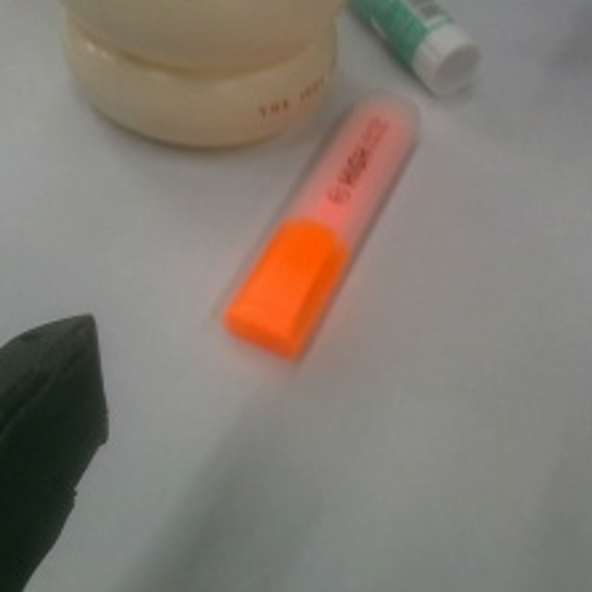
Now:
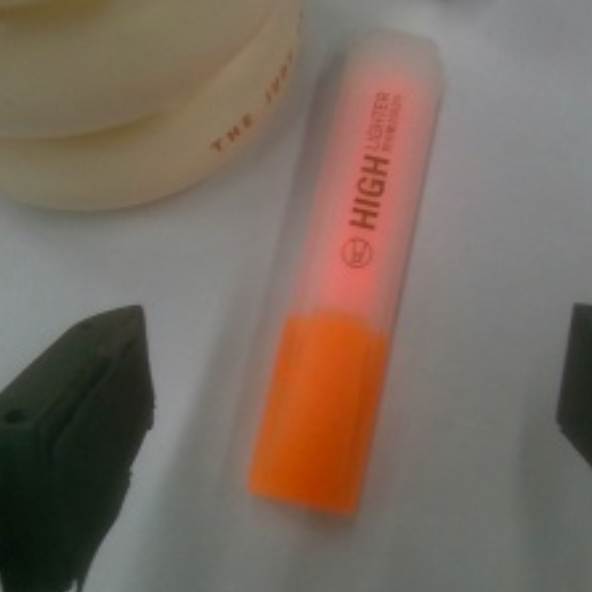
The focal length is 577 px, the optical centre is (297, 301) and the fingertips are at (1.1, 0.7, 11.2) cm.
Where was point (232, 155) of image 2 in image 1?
[268, 132]
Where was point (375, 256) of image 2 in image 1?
[350, 201]
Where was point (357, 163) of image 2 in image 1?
[350, 149]
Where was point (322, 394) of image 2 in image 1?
[292, 265]
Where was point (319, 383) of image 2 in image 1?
[292, 259]
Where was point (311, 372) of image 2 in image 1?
[288, 251]
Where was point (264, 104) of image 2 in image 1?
[298, 100]
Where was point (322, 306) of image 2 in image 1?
[306, 217]
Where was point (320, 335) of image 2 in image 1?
[301, 232]
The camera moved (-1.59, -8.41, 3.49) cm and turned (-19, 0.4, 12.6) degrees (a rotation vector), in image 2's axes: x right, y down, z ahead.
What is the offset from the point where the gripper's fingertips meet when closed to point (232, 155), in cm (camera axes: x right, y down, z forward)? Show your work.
In image 1: (268, 132)
Lens distortion: small
Without the rotation = (268, 132) rotated by (19, -0.4, -12.6) degrees = (193, -93)
Shift in y = -93 - 155 = -248 px
Pixels from centre = -93 - 301 = -394 px
Depth = (focal length * move down - pixels from centre * move ahead) / shift = (577 * (-8.41) - (-394) * 3.49) / (-248) = (-4852.57 - (-1375.06)) / (-248) = -3477.51 / (-248) = 14.0 cm
Right of the camera = (x - centre x) * depth / focal length = (232 - 297) * 14.0 / 577 = -1.6 cm
Down from the camera = (y - centre y) * depth / focal length = (155 - 301) * 14.0 / 577 = -3.5 cm
Offset = (right, down, depth) - fingertips = (-1.6, -3.5, 14.0) - (1.1, 0.7, 11.2) = (-2.7, -4.2, 2.8) cm
Would closing now pinch that exact spot? no
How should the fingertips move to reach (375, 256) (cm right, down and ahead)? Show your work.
In image 1: (350, 201)
Lens distortion: small
Without the rotation = (350, 201) rotated by (19, -0.4, -12.6) degrees = (303, -25)
Shift in y = -25 - 256 = -281 px
Pixels from centre = -25 - 301 = -326 px
Depth = (focal length * move down - pixels from centre * move ahead) / shift = (577 * (-8.41) - (-326) * 3.49) / (-281) = (-4852.57 - (-1137.74)) / (-281) = -3714.83 / (-281) = 13.2 cm
Right of the camera = (x - centre x) * depth / focal length = (375 - 297) * 13.2 / 577 = 1.8 cm
Down from the camera = (y - centre y) * depth / focal length = (256 - 301) * 13.2 / 577 = -1.0 cm
Offset = (right, down, depth) - fingertips = (1.8, -1.0, 13.2) - (1.1, 0.7, 11.2) = (0.7, -1.7, 2.0) cm
Would closing now pinch that exact spot? no
